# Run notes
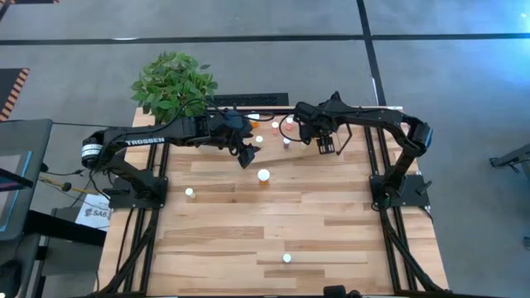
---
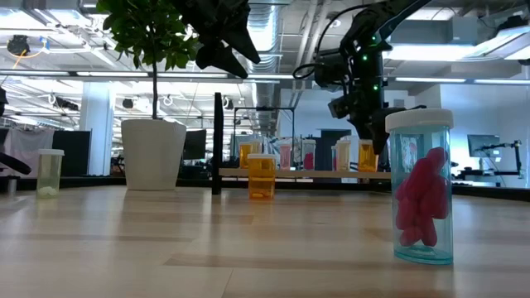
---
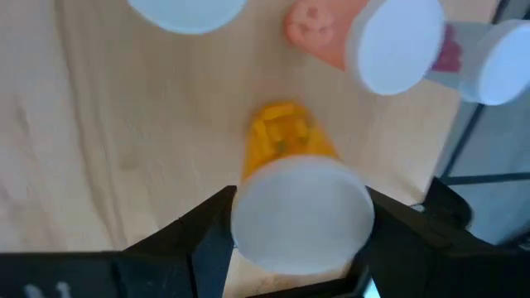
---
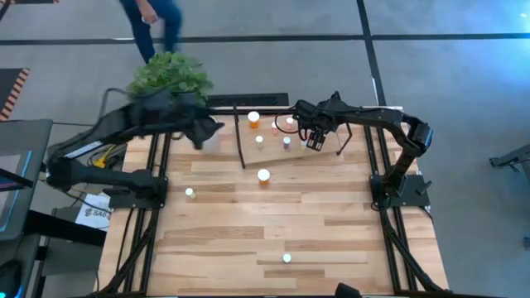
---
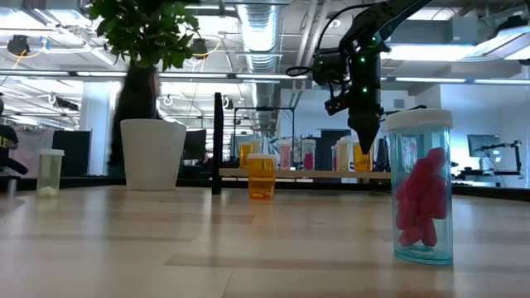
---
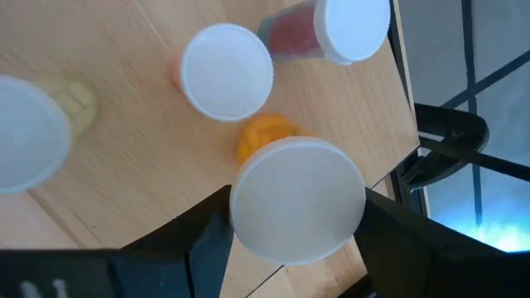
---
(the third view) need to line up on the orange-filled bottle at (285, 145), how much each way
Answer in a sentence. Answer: To aim the arm at the orange-filled bottle at (285, 145), jog it 0.4 cm to the left and 2.1 cm up.
